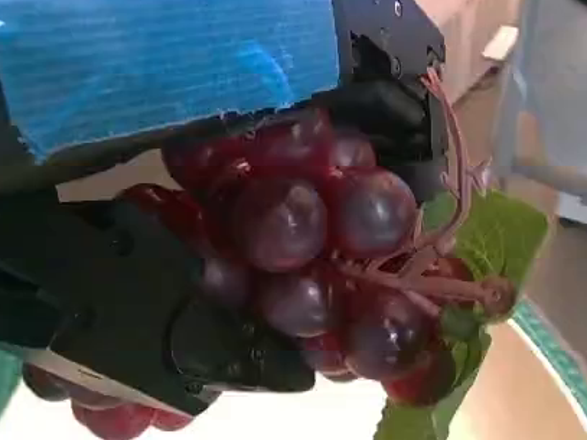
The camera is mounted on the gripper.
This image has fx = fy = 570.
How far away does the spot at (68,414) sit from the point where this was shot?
25.5 centimeters.

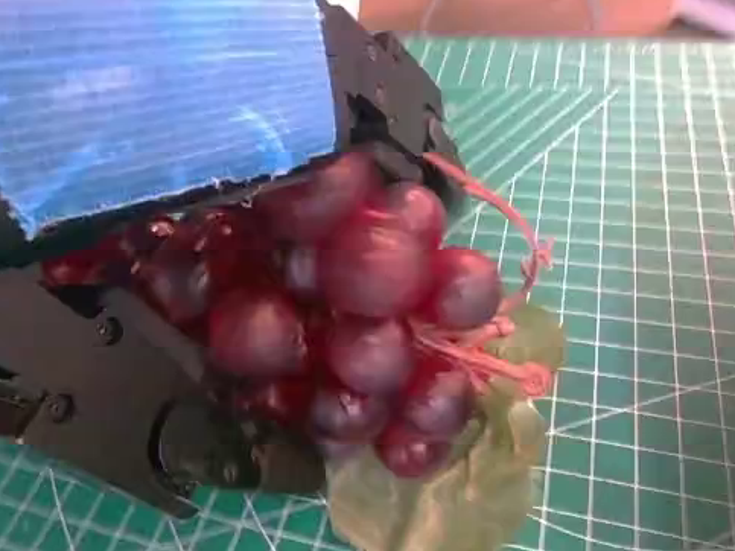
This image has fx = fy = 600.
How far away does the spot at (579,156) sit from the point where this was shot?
21.9 centimeters.

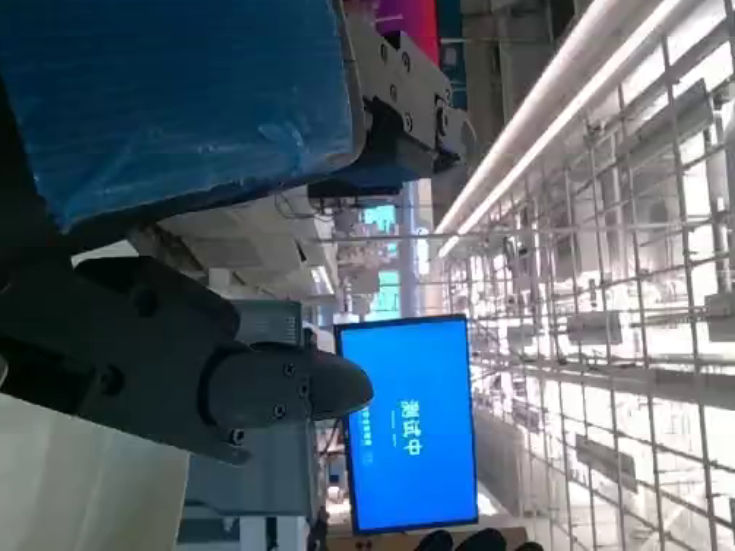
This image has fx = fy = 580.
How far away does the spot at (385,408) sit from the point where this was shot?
149.8 centimeters.

